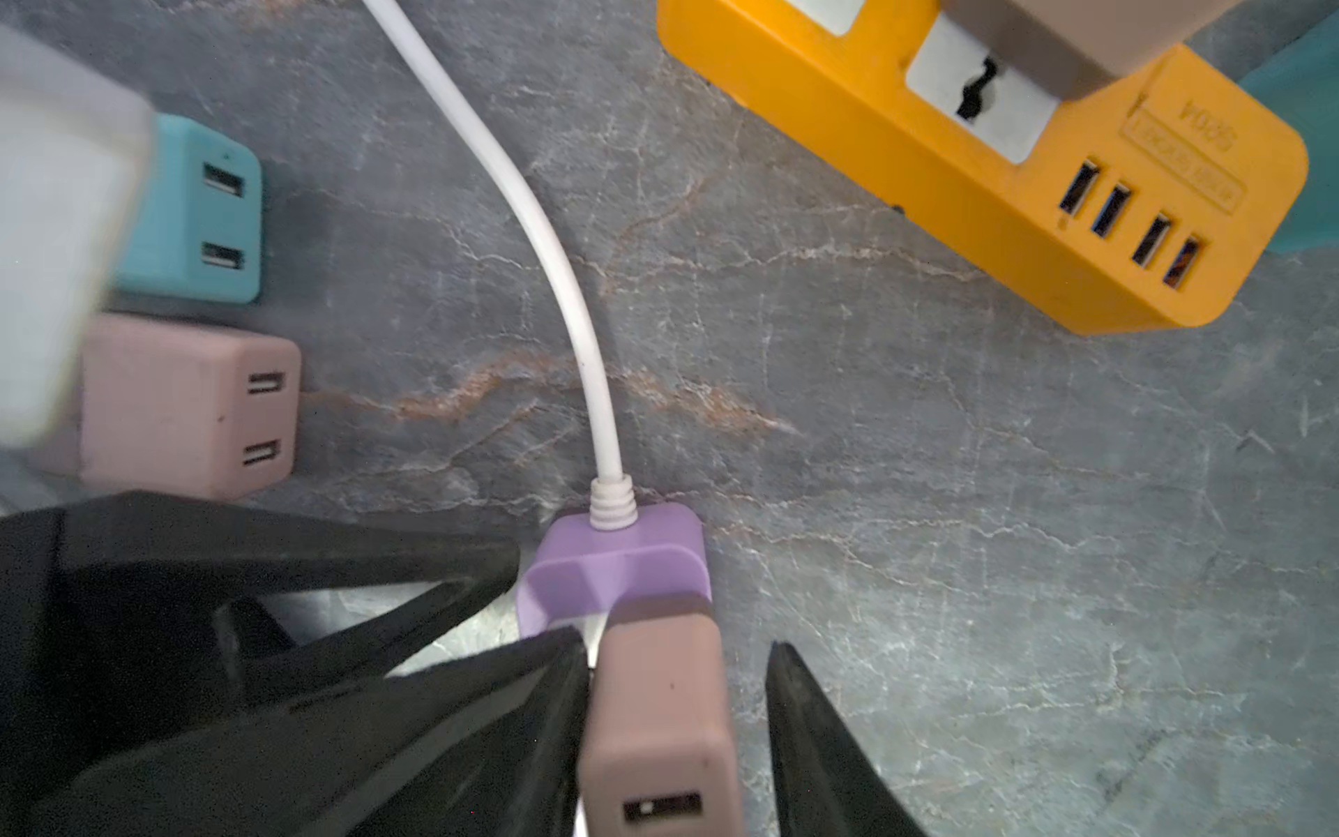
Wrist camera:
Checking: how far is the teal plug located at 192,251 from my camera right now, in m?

0.115 metres

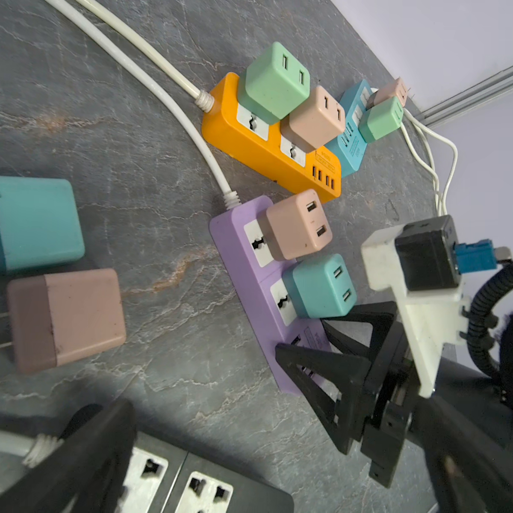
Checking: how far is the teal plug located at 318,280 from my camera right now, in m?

0.212 metres

